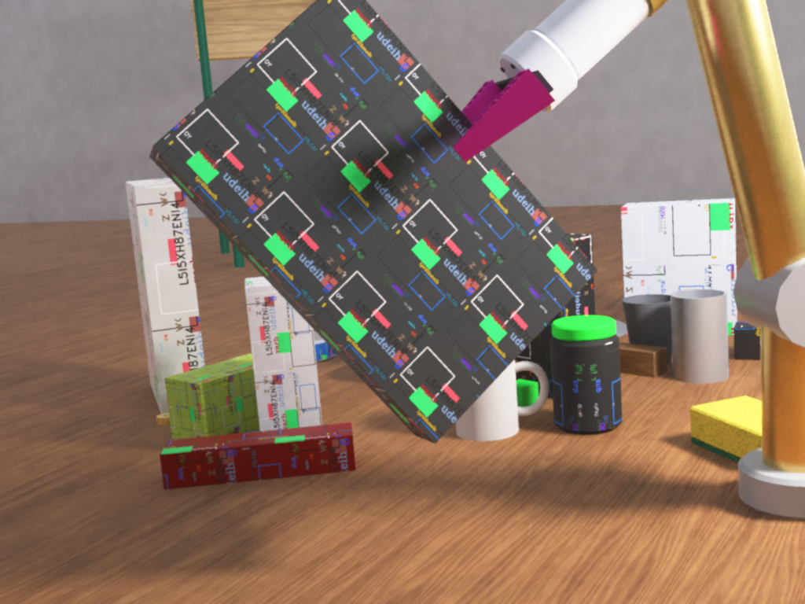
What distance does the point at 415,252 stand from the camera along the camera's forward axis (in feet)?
2.52

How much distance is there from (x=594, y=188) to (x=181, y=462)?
115.06 inches

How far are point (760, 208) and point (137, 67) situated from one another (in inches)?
169.42

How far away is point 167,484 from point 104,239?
10.059 ft

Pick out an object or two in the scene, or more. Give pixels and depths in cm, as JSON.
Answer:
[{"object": "mug", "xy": [700, 336], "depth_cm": 123.8}]

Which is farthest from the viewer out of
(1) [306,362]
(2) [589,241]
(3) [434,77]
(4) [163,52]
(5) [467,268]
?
(4) [163,52]

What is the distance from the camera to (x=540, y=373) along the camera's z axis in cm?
110.4

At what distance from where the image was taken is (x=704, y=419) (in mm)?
1005

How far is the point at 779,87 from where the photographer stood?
781mm

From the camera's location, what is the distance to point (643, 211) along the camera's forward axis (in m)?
1.50

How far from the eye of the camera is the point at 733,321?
1.49 m

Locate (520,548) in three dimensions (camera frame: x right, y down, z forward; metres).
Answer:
(0.097, 0.202, 0.813)

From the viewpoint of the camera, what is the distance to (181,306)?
1271 mm

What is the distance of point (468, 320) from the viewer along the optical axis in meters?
0.78

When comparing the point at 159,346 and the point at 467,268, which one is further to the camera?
the point at 159,346

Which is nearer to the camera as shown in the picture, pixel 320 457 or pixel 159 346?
pixel 320 457

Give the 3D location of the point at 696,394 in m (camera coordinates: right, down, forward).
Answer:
(0.357, 0.112, 1.205)

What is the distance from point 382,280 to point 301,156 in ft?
0.36
